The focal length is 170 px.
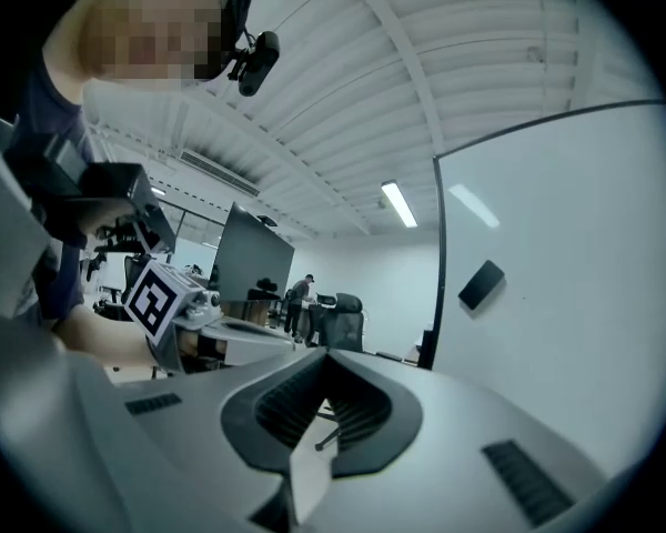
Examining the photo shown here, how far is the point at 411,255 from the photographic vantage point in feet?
10.55

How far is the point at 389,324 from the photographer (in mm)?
3170

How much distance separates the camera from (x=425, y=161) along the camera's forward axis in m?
1.73

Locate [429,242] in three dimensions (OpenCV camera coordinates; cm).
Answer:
(190.2, -46.7, 305.0)

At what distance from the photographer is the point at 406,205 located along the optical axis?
2095mm

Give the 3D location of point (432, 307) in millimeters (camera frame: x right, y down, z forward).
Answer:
(1808, 738, 2765)

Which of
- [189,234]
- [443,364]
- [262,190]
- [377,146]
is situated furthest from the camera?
[189,234]

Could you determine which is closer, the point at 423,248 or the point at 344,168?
the point at 344,168

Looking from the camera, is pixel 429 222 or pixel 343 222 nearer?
pixel 429 222

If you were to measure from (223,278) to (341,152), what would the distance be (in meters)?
1.96

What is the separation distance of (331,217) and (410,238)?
179.3 centimetres

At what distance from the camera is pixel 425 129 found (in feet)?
4.29

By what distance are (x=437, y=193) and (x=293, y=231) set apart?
449.6 cm

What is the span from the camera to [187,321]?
139mm

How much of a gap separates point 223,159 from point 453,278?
10.478 ft

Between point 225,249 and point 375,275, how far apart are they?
3.09m

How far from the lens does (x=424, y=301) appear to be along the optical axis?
9.412 feet

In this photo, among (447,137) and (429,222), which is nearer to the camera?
(447,137)

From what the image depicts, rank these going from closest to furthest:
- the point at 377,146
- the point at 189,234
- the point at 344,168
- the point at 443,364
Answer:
1. the point at 443,364
2. the point at 377,146
3. the point at 344,168
4. the point at 189,234

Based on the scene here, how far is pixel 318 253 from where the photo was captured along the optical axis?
4792 mm

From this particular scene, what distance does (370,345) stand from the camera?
328.2 centimetres

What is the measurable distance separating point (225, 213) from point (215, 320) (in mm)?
4721

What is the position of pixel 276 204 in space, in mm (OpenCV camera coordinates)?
(-1257, -1390, 3509)
